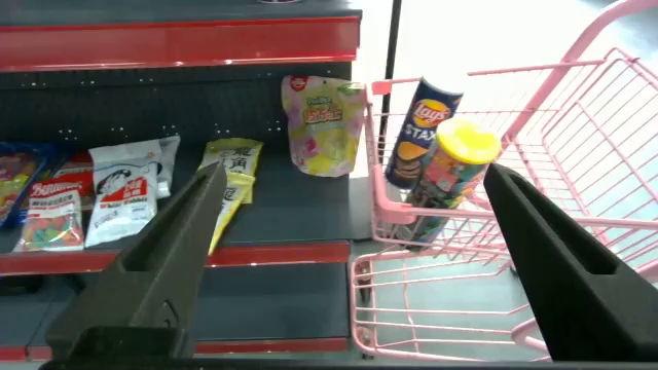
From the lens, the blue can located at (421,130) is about 49.8 centimetres away.
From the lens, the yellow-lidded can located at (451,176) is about 37.8 centimetres away.
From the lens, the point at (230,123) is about 77.7 centimetres away.
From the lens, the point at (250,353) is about 93.4 centimetres away.
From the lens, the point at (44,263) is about 63.9 centimetres away.
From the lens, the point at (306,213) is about 67.6 centimetres away.
